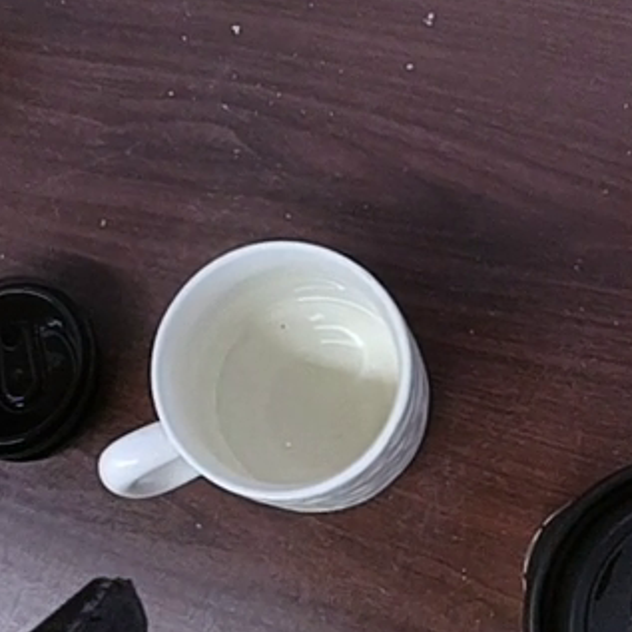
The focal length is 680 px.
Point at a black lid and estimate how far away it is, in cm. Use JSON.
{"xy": [10, 377], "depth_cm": 29.2}
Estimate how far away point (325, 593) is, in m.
0.275
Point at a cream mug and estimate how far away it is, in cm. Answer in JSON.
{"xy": [290, 379], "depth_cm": 29.9}
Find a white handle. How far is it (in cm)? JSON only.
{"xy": [142, 467], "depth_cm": 22.6}
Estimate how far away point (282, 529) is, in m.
0.285
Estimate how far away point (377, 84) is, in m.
0.354
